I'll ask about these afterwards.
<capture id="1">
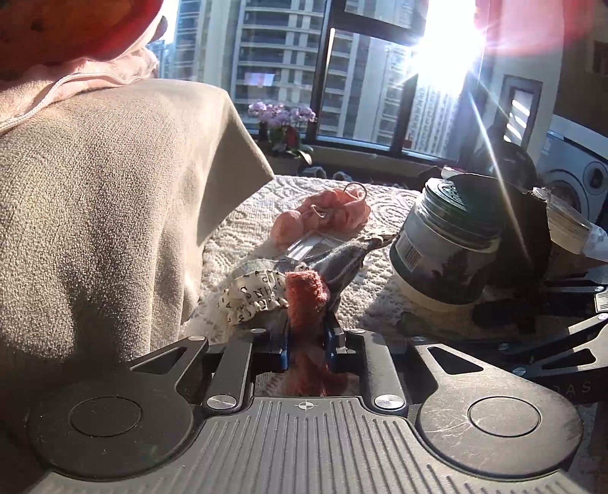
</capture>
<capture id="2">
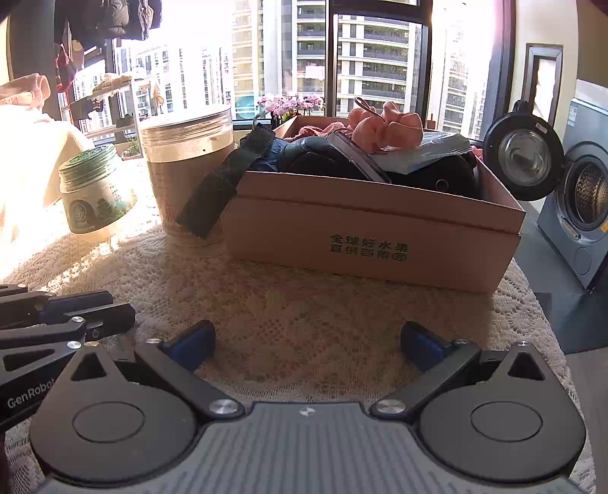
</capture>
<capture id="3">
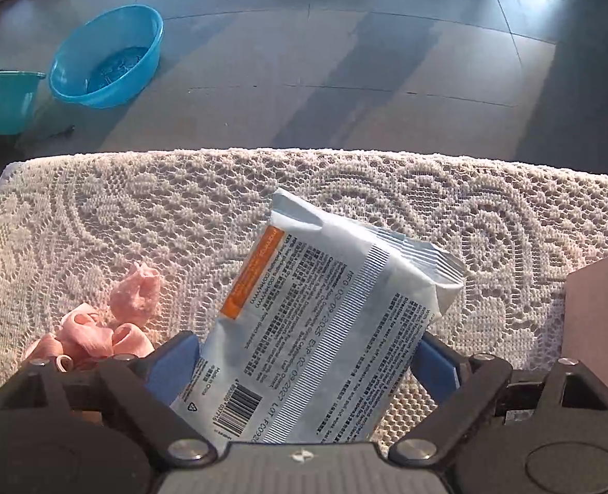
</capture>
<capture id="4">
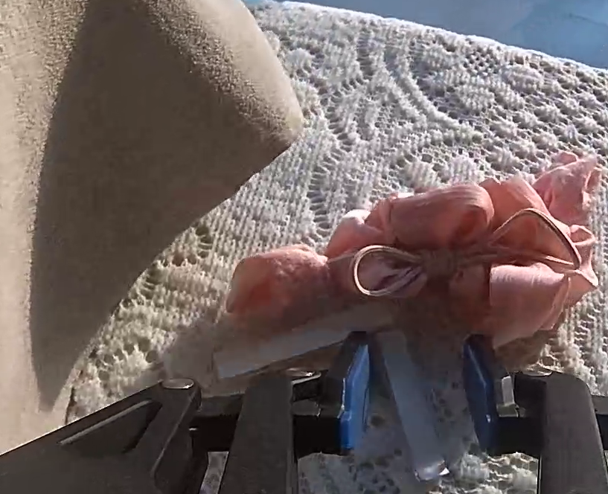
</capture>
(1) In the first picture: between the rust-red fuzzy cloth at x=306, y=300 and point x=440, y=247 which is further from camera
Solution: point x=440, y=247
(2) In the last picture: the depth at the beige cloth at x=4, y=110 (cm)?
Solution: 11.8cm
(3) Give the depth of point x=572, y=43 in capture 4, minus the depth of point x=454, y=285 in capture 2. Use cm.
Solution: 78.7cm
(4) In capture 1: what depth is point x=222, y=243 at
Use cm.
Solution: 21.8cm
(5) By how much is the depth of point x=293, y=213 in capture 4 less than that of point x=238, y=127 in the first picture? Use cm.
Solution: 3.8cm
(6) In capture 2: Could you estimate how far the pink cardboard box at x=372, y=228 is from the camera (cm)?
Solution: 15.8cm
